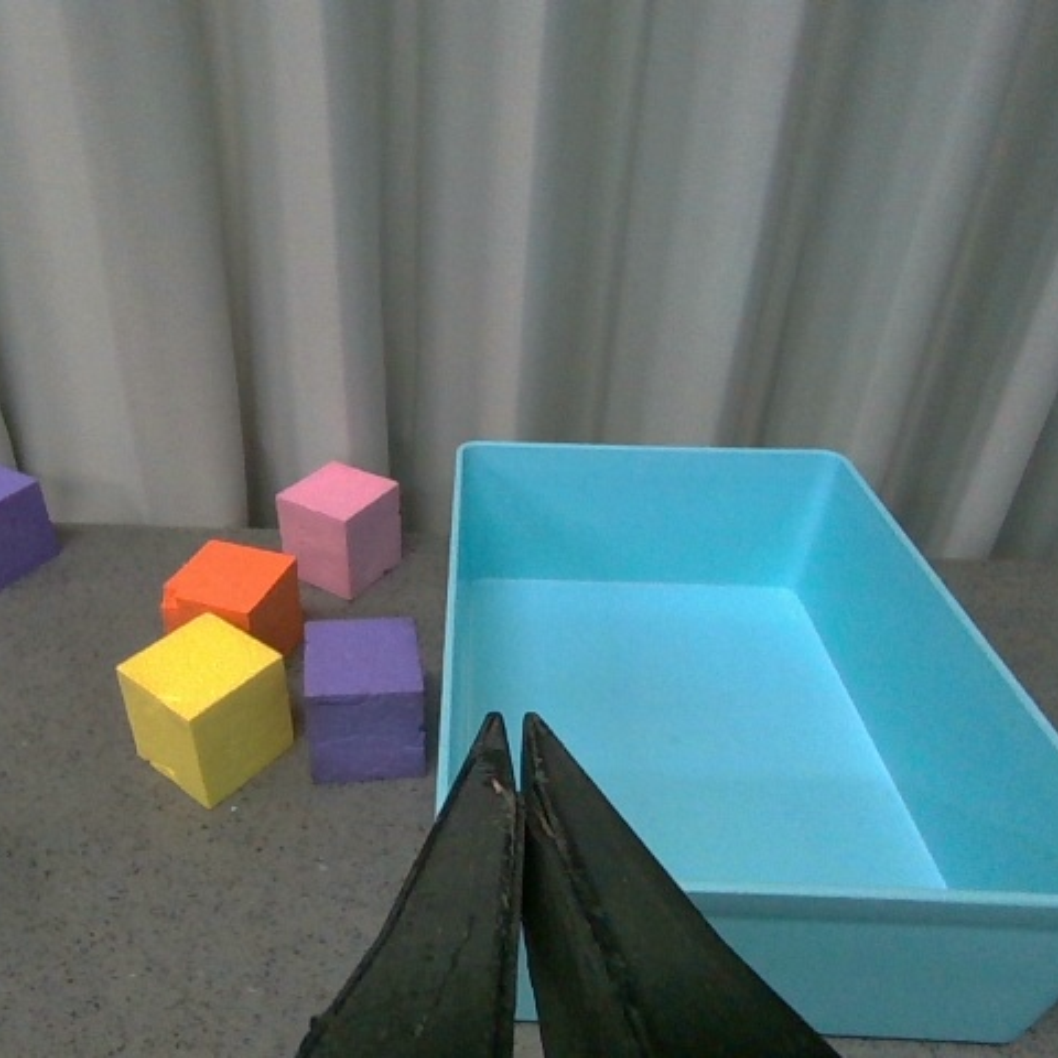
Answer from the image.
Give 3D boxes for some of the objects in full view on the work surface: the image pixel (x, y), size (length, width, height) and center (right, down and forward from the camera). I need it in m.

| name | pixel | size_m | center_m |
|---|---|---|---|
| yellow cube | [208, 706] | [0.060, 0.058, 0.068] | [-0.161, 0.098, 0.429] |
| purple cube | [364, 713] | [0.057, 0.056, 0.065] | [-0.084, 0.093, 0.450] |

